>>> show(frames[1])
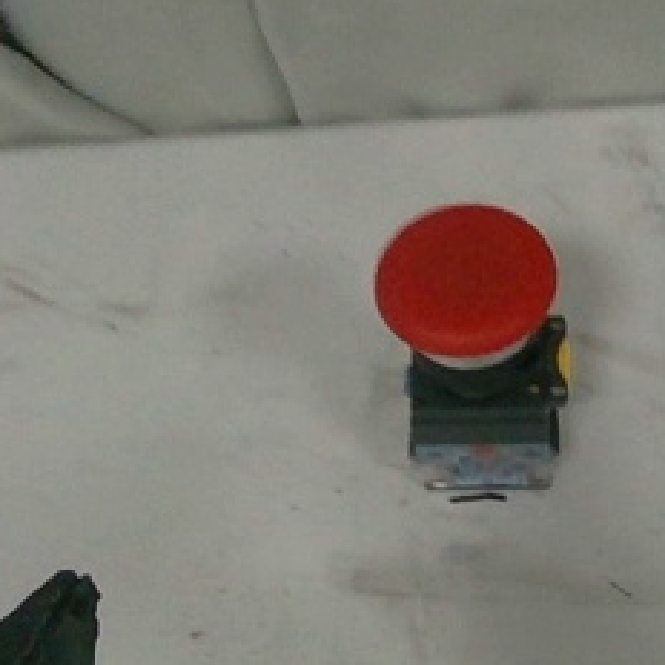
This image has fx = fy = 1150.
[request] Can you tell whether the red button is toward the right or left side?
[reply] right
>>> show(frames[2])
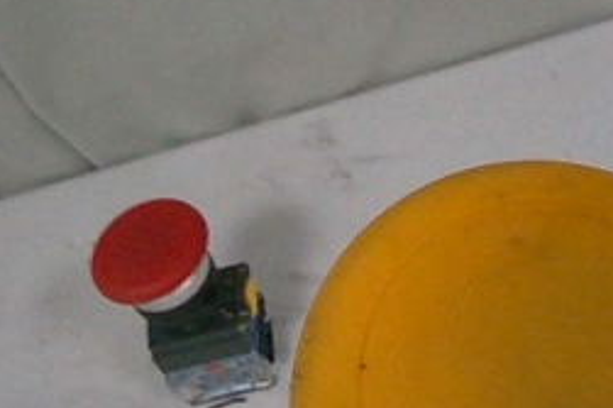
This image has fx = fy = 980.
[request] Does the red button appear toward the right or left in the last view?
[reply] left
